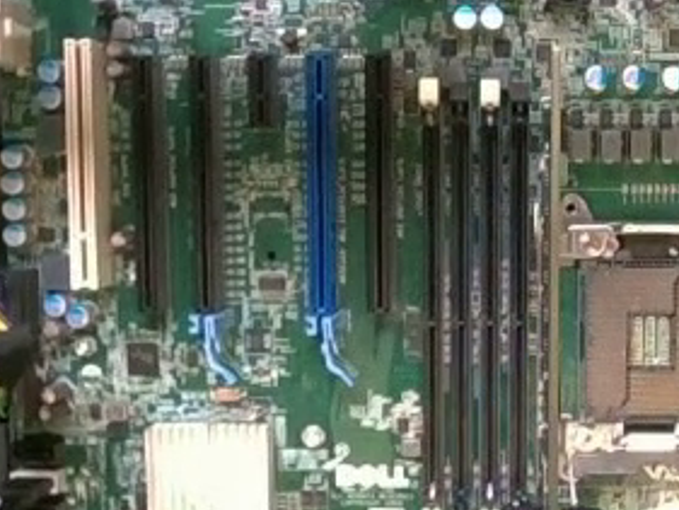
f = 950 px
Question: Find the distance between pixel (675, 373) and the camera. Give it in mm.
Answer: 324 mm

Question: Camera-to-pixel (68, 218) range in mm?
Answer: 338 mm

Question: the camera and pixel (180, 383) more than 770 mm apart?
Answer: no

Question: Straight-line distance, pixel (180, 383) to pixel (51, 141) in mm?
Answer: 97 mm

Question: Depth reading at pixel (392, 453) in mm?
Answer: 343 mm

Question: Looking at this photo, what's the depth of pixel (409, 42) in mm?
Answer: 332 mm

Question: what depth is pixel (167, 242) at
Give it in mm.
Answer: 348 mm

